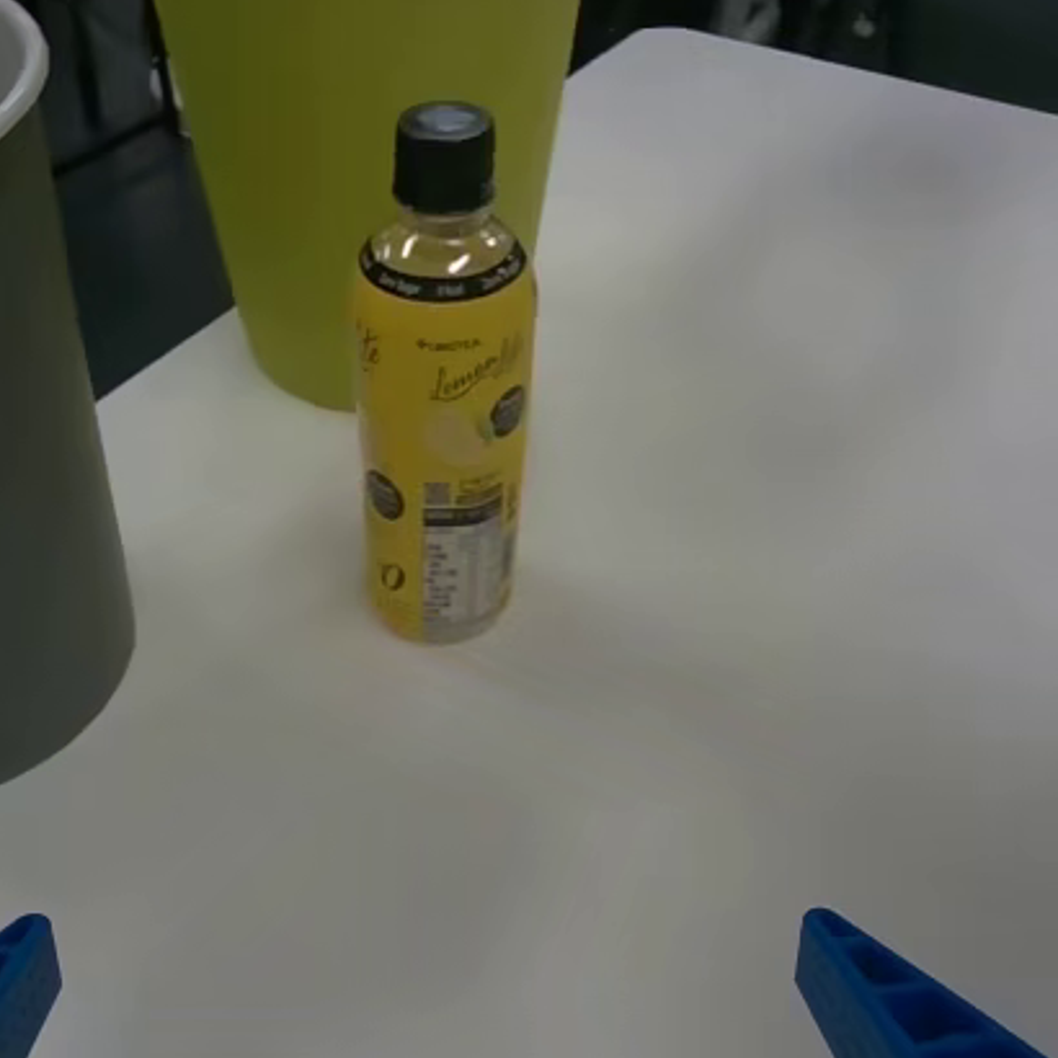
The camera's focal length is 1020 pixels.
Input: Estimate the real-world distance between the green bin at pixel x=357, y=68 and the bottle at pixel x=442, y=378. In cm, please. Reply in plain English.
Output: About 15.5 centimeters apart.
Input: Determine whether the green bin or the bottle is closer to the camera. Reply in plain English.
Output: The bottle is closer to the camera.
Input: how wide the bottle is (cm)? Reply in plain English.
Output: About 5.9 centimeters, judging by the image.
